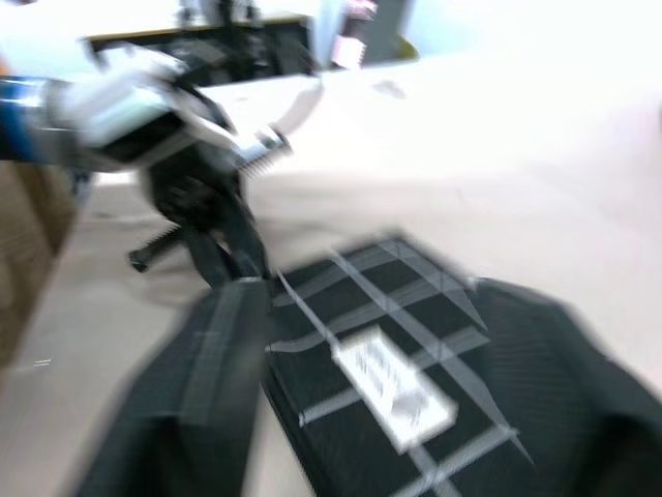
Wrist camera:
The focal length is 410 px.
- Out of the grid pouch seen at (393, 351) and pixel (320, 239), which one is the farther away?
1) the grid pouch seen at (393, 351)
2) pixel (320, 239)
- 2)
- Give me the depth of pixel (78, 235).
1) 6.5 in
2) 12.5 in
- 2)
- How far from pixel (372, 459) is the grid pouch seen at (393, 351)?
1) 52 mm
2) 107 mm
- 1)
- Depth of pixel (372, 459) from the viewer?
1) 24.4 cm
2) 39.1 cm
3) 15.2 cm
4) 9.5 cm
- 3)
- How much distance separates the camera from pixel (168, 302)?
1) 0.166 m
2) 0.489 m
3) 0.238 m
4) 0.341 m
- 3)
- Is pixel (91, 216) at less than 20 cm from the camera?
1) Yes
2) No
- 2)
